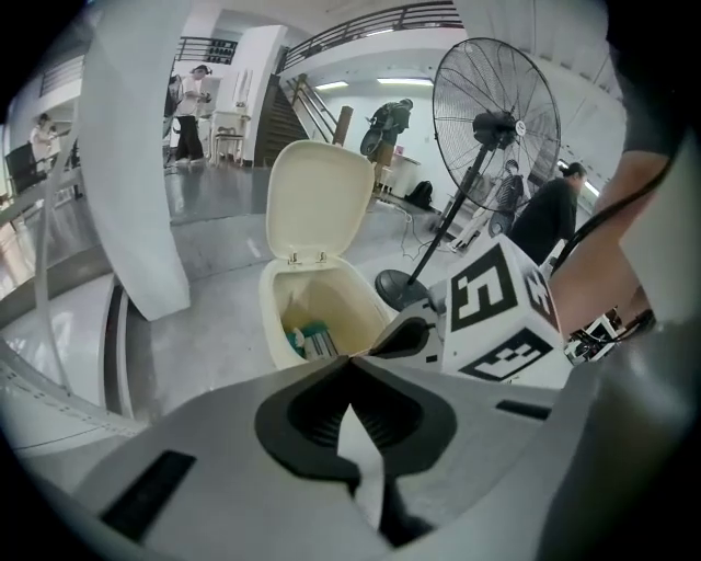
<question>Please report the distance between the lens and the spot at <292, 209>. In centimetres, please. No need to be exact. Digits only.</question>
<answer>29</answer>
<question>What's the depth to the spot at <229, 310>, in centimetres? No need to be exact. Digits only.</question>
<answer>60</answer>
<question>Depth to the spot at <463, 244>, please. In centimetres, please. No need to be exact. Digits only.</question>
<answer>228</answer>
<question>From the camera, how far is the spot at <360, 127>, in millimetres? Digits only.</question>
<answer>3303</answer>
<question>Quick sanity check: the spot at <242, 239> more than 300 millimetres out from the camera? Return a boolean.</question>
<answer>True</answer>
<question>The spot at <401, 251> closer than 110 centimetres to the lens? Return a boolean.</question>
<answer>False</answer>
